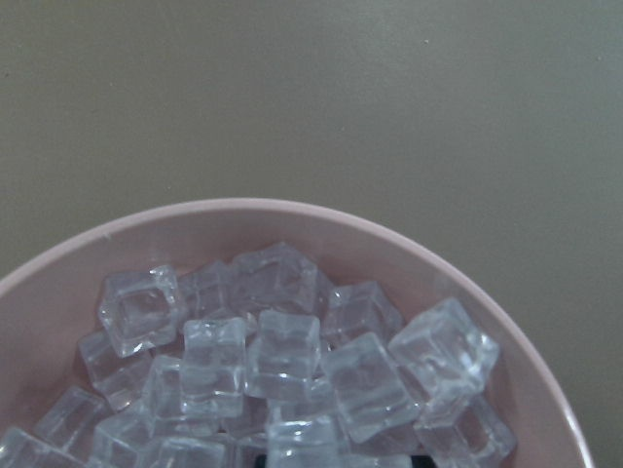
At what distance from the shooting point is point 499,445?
0.152 meters

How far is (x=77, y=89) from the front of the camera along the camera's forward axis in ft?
0.780

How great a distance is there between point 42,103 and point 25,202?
0.053 metres

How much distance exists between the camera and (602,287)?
0.253 m

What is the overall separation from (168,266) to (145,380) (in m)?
0.042

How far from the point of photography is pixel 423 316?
151 mm

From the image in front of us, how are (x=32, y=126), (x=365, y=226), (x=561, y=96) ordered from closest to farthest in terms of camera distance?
(x=365, y=226)
(x=32, y=126)
(x=561, y=96)

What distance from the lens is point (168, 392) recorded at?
5.98 inches

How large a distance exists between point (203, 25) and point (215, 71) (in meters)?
0.029

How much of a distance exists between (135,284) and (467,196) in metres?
0.183

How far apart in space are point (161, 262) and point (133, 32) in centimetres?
16.2

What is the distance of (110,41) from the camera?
24.6cm

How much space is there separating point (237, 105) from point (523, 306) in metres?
0.190

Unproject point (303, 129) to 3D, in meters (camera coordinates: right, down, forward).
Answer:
(-0.005, -0.059, 0.250)

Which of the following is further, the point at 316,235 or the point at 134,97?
the point at 134,97

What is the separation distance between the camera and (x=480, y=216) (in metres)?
0.253

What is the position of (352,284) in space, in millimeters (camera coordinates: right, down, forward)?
(16, 18, 172)

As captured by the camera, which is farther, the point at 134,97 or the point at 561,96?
the point at 561,96

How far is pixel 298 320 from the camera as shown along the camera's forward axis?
15.8 cm

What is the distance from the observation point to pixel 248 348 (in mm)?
155

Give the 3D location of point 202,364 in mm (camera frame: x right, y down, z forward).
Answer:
(-37, 43, 152)

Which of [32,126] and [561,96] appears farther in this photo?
[561,96]

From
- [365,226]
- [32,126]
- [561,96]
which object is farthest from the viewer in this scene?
[561,96]
